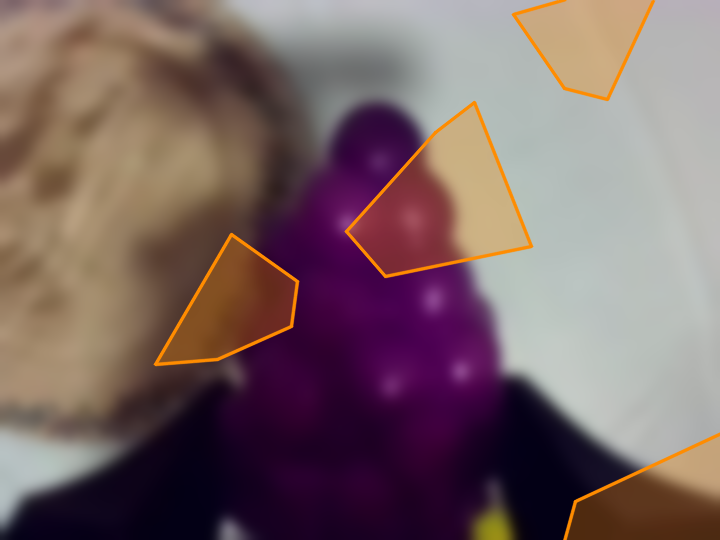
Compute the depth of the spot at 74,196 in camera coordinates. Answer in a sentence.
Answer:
From the look of it, the spot at 74,196 is 0.308 m from the camera.
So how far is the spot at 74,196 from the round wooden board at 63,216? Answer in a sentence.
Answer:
The segment joining the spot at 74,196 and the round wooden board at 63,216 has a length of 0.014 m.
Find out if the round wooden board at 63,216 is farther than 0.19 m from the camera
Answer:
Yes
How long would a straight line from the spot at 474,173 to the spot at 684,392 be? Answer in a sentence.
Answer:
The spot at 474,173 and the spot at 684,392 sit about 0.274 m from each other.
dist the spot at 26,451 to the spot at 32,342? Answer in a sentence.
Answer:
As the crow flies, the spot at 26,451 to the spot at 32,342 is 0.076 m.
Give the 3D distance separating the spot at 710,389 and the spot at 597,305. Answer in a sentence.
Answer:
The spot at 597,305 lies at a distance from the spot at 710,389 of about 0.166 m.
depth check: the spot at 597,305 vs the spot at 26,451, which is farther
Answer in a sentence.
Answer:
Out of the spot at 597,305 and the spot at 26,451, the one further from the camera is the spot at 597,305.
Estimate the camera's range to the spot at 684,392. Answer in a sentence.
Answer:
Along the camera's viewing axis, the spot at 684,392 is 0.419 m out.
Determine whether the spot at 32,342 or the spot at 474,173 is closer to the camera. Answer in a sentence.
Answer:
Comparing the spot at 32,342 with the spot at 474,173, the nearer to the camera is the spot at 32,342.
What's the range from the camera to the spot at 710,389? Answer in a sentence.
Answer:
The estimated depth of the spot at 710,389 from the camera is 0.426 m.
